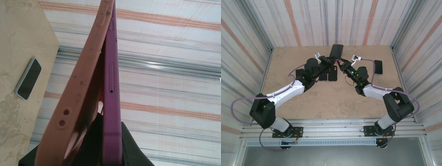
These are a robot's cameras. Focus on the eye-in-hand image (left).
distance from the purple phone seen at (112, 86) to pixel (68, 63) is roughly 74 cm
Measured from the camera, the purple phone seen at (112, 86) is 7 cm away.
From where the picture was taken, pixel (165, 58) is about 73 cm away.
